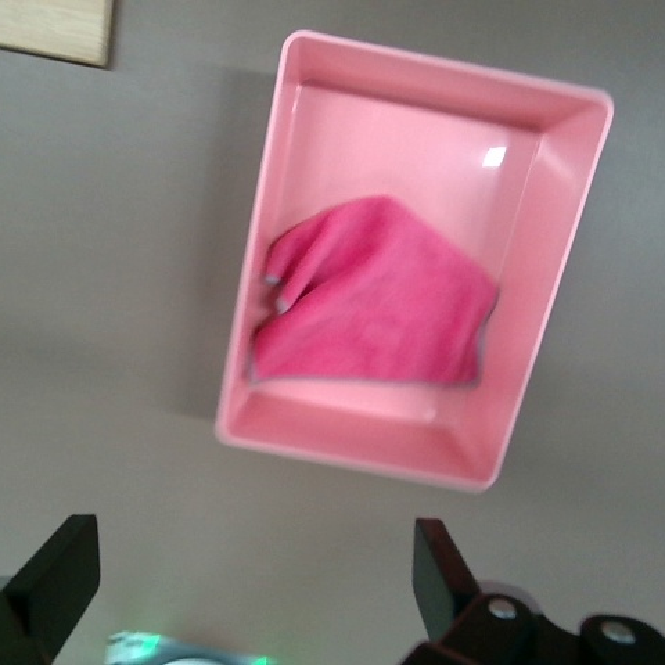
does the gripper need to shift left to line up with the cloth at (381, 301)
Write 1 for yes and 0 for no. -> 0
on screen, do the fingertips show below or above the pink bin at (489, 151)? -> below
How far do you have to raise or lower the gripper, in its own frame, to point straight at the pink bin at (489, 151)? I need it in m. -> up 0.186 metres
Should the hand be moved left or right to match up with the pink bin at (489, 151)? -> right
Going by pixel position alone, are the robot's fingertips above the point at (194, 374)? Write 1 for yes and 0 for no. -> 0
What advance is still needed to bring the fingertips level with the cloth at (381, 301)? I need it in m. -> 0.348 metres
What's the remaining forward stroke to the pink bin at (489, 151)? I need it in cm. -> 33.6 centimetres
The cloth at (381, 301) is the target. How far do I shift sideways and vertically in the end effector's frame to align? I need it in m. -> right 0.093 metres / up 0.051 metres
